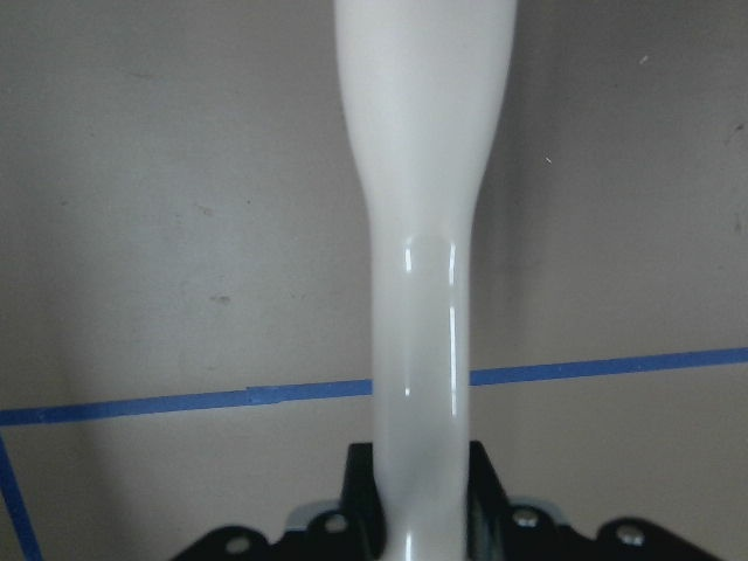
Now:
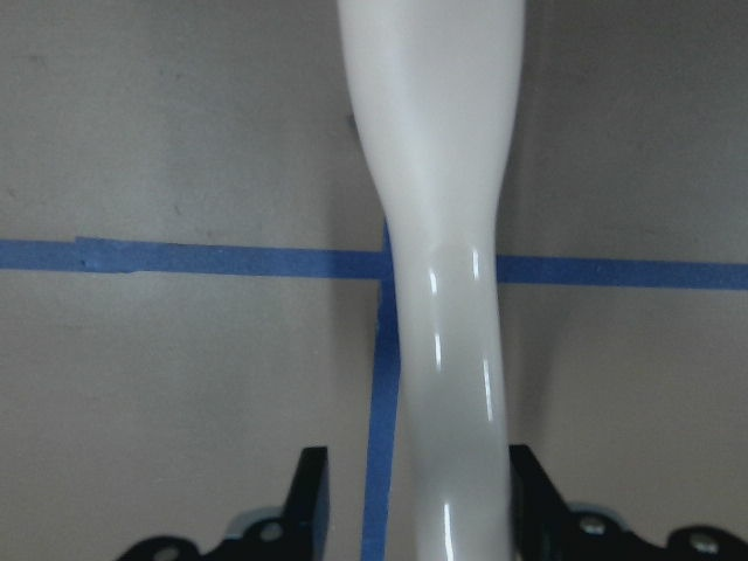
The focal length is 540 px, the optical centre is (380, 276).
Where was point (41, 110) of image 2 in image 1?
[227, 322]
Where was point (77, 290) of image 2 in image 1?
[246, 416]
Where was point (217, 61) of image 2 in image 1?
[326, 287]
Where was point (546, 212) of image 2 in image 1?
[524, 344]
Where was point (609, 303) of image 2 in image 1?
[570, 392]
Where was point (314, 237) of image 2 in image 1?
hidden
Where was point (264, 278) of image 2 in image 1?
[356, 399]
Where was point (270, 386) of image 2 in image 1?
hidden
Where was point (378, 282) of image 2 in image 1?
hidden
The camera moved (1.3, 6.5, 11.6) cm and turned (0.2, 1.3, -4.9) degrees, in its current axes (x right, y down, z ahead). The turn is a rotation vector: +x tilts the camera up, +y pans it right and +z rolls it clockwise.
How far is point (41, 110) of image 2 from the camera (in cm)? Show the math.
Match in image 1: (227, 322)
Lens distortion: small
Corrected for the turn = (227, 322) rotated by (-0.2, -1.3, 4.9) degrees = (210, 310)
Parallax in y = 310 − 110 = 200 px
Pixels from centre = 310 − 276 = 34 px
Depth = (focal length × move down − pixels from centre × move ahead) / parallax = (540 × 6.5 − 34 × 11.6) / 200 = (3510 − 394.4) / 200 = 3115.6 / 200 = 15.6 cm
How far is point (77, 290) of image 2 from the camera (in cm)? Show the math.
Match in image 1: (246, 416)
Lens distortion: small
Corrected for the turn = (246, 416) rotated by (-0.2, -1.3, 4.9) degrees = (221, 406)
Parallax in x = 221 − 77 = 144 px
Pixels from centre = 221 − 380 = -159 px
Depth = (focal length × move right − pixels from centre × move ahead) / parallax = (540 × 1.3 − (-159) × 11.6) / 144 = (702 − (-1844.4)) / 144 = 2546.4 / 144 = 17.7 cm
